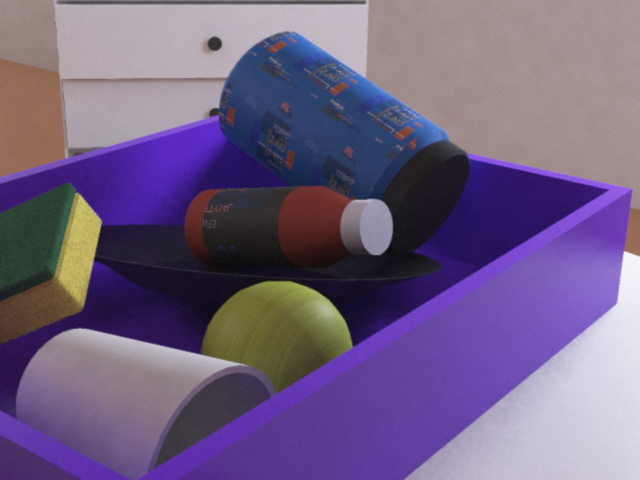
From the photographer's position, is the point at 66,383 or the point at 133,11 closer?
the point at 66,383

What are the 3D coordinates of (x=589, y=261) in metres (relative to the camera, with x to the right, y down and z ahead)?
(0.153, 0.012, 0.591)

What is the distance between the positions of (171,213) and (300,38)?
0.523 ft

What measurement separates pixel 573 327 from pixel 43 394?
310 mm

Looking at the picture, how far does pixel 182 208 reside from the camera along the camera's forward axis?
2.430ft

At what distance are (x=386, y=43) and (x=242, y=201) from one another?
306.7 centimetres

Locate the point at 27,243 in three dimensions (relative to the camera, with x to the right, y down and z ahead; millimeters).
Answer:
(-138, 2, 491)

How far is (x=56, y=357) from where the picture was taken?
43.1 centimetres

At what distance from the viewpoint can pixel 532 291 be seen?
0.54m

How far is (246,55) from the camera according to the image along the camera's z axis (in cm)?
64.5

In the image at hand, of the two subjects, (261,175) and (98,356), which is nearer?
(98,356)

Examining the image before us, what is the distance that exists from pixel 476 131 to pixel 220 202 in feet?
9.59

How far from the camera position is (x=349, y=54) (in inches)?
81.11

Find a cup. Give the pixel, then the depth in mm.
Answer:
[132,398], 394 mm

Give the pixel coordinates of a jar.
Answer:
[342,135]

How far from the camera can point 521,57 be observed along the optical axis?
3.28 meters

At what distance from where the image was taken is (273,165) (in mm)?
646

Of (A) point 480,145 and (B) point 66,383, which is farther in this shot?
(A) point 480,145

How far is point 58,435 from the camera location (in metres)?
0.41
